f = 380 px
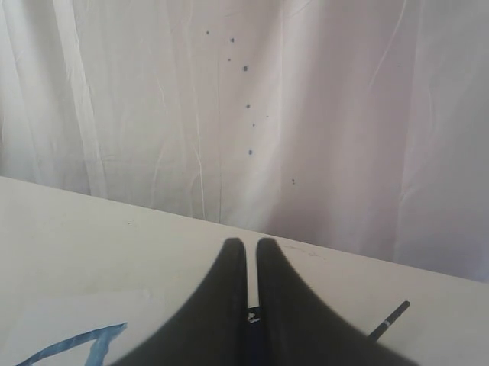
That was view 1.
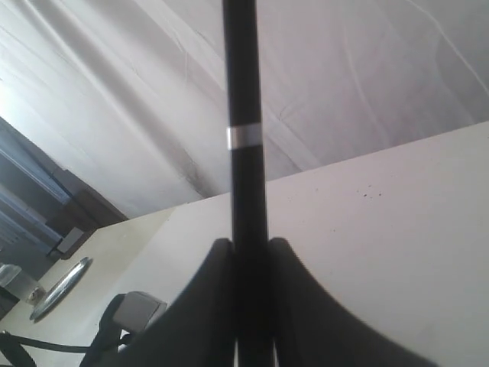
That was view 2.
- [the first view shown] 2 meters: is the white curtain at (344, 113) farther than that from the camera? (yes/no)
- No.
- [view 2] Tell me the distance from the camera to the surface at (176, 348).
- 0.065 meters.
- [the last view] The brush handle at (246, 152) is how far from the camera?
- 0.102 meters.
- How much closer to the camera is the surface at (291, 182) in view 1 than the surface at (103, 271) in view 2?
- 0.268 meters.
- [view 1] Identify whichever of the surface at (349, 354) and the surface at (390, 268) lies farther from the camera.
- The surface at (390, 268).
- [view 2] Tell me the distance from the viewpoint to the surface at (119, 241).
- 1.251 meters.
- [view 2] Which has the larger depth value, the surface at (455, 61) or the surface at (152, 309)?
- The surface at (455, 61).
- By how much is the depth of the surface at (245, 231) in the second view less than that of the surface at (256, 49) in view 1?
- 0.680 meters.
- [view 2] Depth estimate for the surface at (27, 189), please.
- 2.931 meters.
